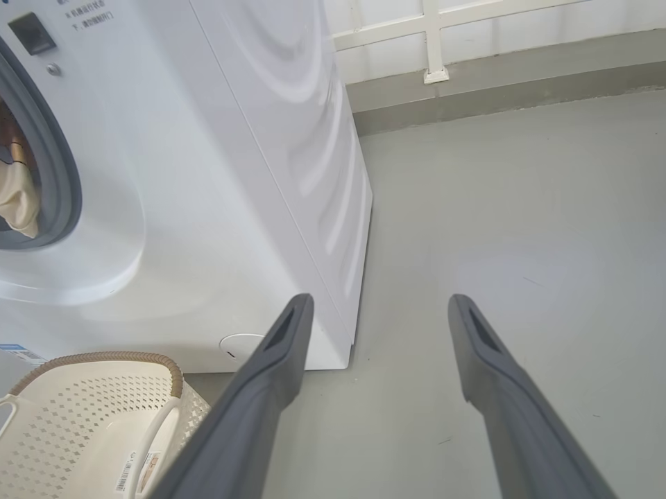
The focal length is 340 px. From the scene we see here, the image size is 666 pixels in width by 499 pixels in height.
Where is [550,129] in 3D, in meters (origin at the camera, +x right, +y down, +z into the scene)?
(0.524, -0.292, 0.761)

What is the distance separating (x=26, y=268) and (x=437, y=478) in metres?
0.541

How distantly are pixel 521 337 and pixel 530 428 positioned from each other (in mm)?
452

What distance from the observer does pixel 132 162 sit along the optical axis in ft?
0.893

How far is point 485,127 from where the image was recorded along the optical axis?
0.850m

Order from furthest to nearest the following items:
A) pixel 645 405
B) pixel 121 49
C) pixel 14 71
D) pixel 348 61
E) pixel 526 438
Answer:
pixel 348 61, pixel 645 405, pixel 14 71, pixel 121 49, pixel 526 438

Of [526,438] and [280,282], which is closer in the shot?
[526,438]

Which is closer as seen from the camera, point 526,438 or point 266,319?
point 526,438

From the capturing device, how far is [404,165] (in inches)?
32.54

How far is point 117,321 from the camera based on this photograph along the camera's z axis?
0.458m

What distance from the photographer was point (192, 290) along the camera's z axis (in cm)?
38.4

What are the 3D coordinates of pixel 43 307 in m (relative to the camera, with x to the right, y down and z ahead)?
(-0.368, 0.074, 0.458)

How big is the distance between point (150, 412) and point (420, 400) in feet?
1.358

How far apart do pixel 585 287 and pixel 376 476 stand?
1.277 ft

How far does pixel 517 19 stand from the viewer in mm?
902

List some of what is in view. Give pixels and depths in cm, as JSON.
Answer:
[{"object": "low grey kerb", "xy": [585, 69], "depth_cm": 78.1}, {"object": "white wall", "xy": [550, 21], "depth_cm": 89.2}]

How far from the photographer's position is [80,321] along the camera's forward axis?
0.474 metres

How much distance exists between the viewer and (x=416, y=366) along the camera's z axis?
1.516 feet
